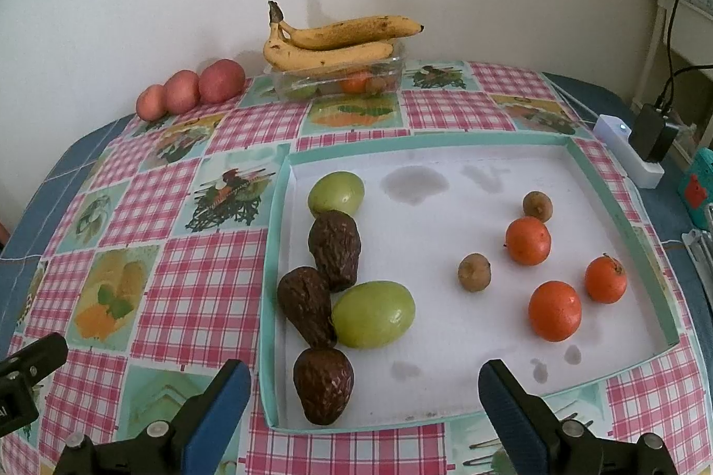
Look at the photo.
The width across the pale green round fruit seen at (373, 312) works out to 5 centimetres.
